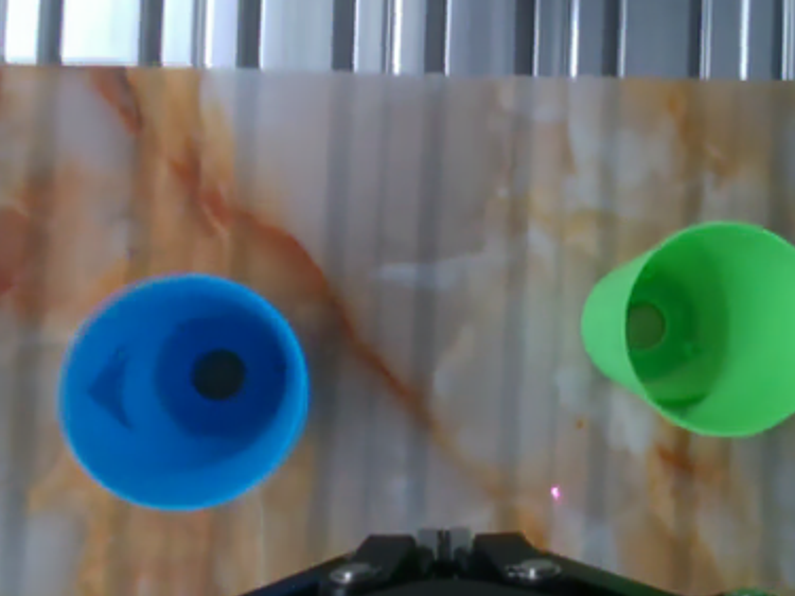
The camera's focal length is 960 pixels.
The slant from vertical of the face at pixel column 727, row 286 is 5 deg.
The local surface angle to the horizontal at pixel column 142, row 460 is 83 deg.
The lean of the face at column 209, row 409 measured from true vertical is 86 deg.
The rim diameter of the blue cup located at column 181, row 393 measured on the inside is 71 millimeters.
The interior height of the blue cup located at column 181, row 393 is 90 millimeters.
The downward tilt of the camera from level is 86 deg.
